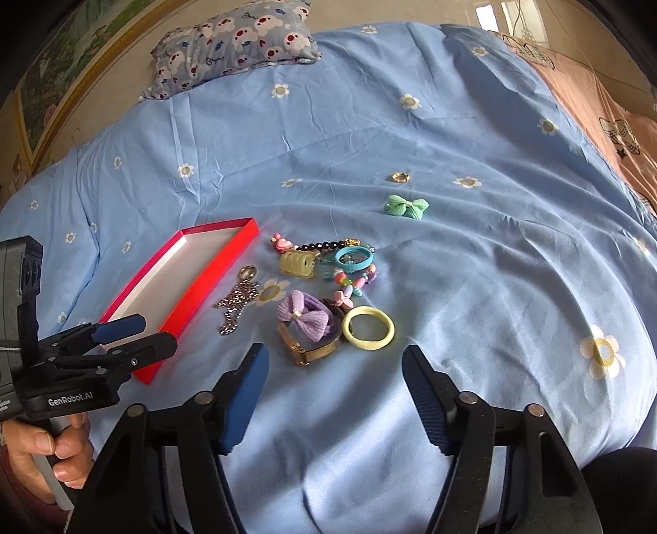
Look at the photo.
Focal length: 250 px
Question: Depth to pixel (424, 248), please.
[A] 9.5 in [B] 14.0 in [C] 6.5 in
Answer: [A] 9.5 in

Question: What is the distance between the camera and pixel (358, 323)?
[A] 7.7 in [B] 16.8 in [C] 3.6 in
Answer: [A] 7.7 in

Question: Is pixel (146, 298) more remote from the camera than pixel (279, 92)?
[A] Yes [B] No
Answer: [B] No

Question: So which is further, pixel (363, 176) or pixel (397, 341)?
[A] pixel (397, 341) [B] pixel (363, 176)
Answer: [B] pixel (363, 176)

Question: In this picture, how far from the camera is pixel (345, 339)?
[A] 2.3 in [B] 7.3 in [C] 4.1 in
Answer: [B] 7.3 in

